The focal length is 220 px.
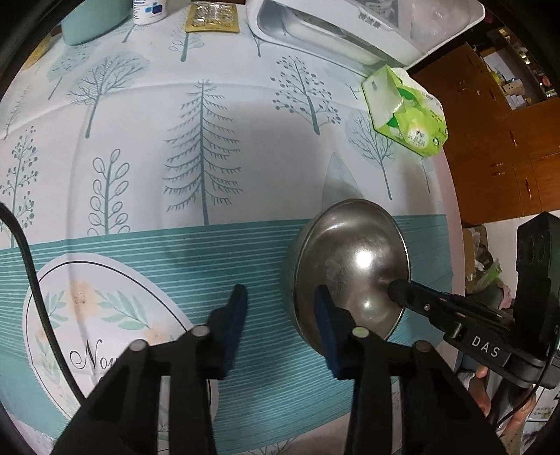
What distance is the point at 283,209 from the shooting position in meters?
0.176

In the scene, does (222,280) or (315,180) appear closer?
(222,280)

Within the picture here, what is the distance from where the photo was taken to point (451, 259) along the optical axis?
11.44 inches

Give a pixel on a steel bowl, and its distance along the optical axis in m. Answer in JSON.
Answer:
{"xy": [350, 265], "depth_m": 0.148}

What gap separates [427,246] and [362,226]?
193 mm

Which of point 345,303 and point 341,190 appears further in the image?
point 341,190

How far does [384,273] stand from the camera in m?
0.153

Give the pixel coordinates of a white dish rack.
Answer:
(350, 31)

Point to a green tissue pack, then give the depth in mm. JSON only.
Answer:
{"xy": [406, 108], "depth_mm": 198}

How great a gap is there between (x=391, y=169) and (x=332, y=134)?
95 mm

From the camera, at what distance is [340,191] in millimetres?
200

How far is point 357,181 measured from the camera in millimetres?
212

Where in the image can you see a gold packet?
(213, 17)

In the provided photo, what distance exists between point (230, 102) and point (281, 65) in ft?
0.316

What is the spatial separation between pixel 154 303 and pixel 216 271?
53mm

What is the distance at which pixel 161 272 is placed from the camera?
135 mm

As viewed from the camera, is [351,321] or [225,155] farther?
[225,155]

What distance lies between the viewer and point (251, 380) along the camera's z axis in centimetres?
14.9

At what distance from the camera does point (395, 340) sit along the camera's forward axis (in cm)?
21.5

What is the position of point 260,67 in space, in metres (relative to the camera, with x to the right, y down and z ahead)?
(-0.020, -0.188, 0.184)

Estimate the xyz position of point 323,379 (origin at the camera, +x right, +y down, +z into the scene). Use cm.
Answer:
(4.3, 13.8, 17.3)
